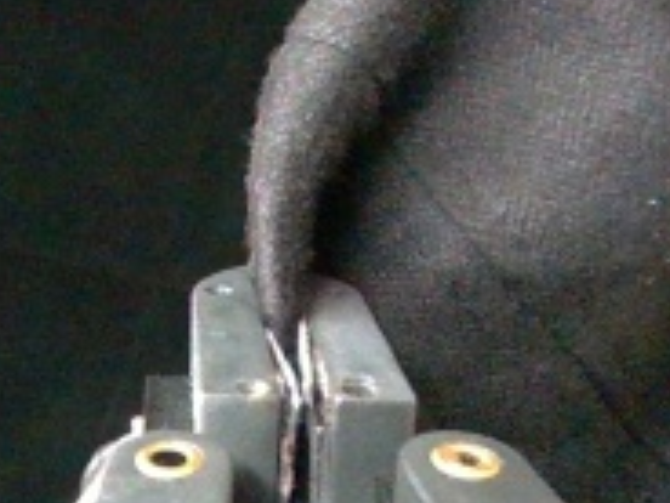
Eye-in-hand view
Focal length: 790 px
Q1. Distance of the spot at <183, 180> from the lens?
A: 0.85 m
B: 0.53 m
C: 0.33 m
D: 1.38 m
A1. D

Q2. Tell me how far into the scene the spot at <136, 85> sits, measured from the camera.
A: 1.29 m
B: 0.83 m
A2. A

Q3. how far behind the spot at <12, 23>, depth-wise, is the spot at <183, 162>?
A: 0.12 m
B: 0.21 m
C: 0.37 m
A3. B

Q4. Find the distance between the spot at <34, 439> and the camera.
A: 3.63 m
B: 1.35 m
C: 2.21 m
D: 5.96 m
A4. B

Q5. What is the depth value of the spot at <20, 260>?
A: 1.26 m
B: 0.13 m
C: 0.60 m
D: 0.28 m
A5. A

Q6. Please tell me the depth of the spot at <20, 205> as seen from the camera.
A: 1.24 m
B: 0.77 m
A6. A

